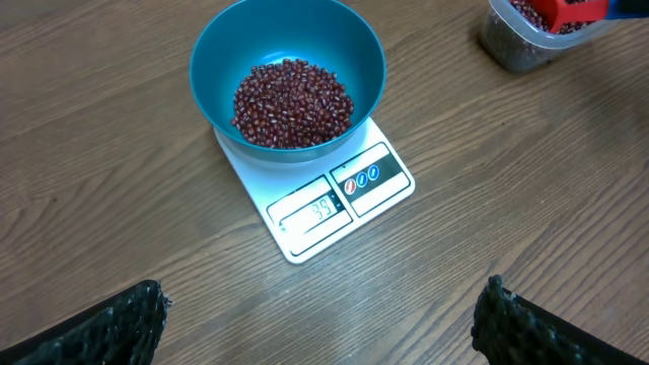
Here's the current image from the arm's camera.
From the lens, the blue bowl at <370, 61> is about 12.1in away.
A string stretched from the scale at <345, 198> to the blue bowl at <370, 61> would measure 5.2in.
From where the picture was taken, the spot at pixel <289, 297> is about 12.3in away.
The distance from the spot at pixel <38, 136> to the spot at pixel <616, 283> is 24.9in.
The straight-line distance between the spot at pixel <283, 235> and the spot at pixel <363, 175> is 4.0in.
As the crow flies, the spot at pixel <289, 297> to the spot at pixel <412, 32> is 14.3in.
